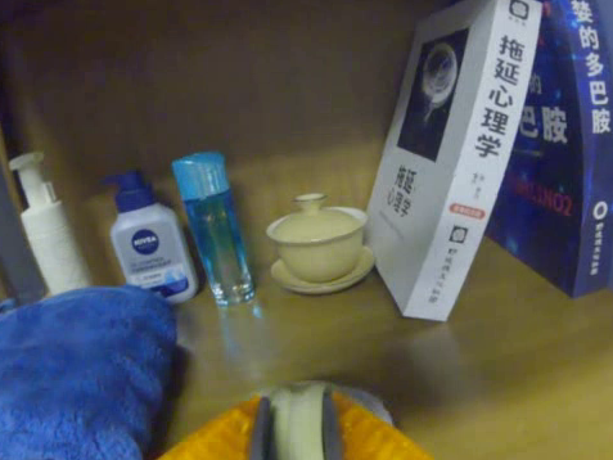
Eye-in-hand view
depth of the saucer seen at (338, 284): 32.5 centimetres
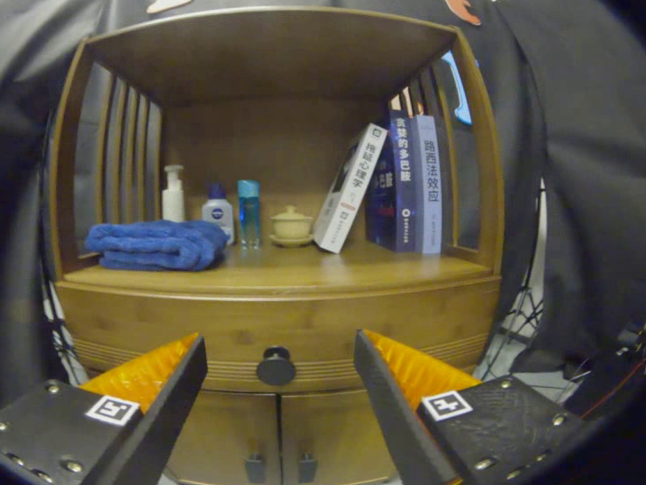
depth of the cabinet seen at (276, 339): 27.8 centimetres
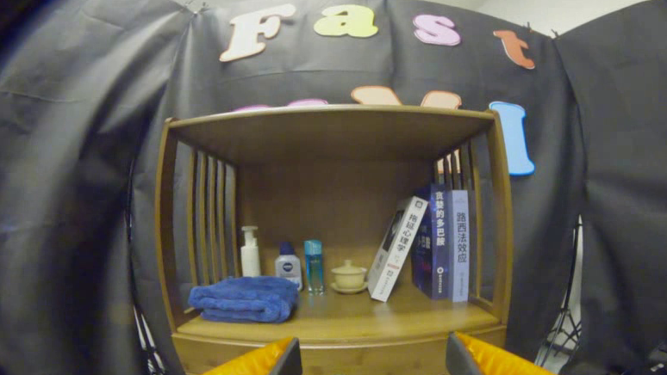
depth of the lid seen at (348, 267): 61.1 centimetres
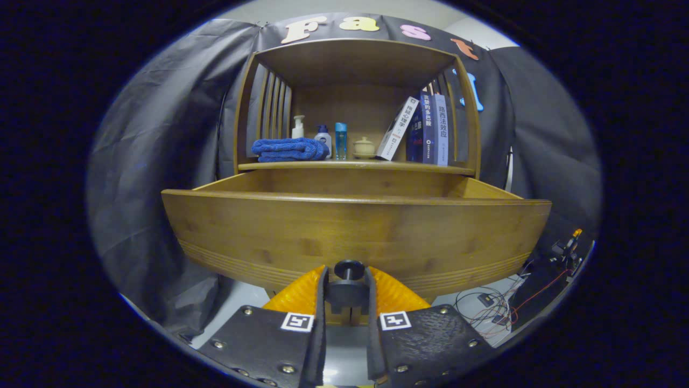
depth of the wooden drawer seen at (356, 232): 14.6 centimetres
